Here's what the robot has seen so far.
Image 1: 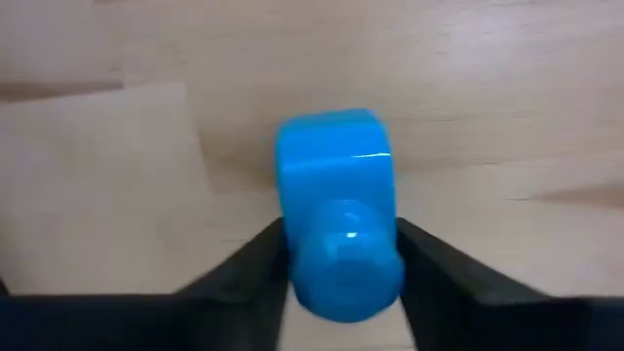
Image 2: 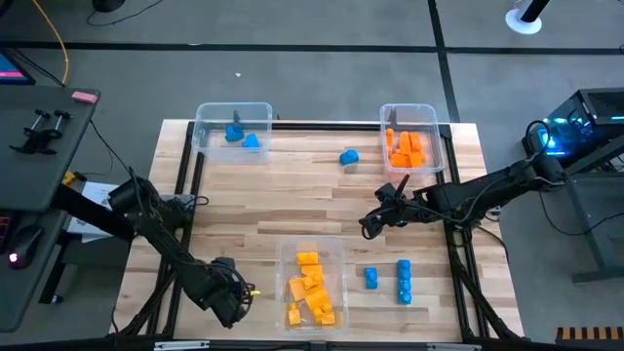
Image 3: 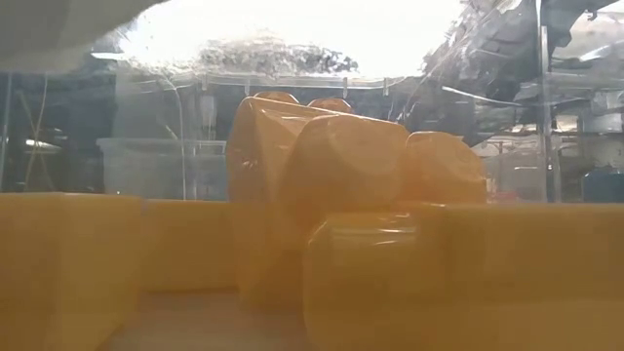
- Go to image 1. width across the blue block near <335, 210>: 1 in
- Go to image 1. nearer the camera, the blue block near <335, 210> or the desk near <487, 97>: the blue block
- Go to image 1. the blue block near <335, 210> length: 2 in
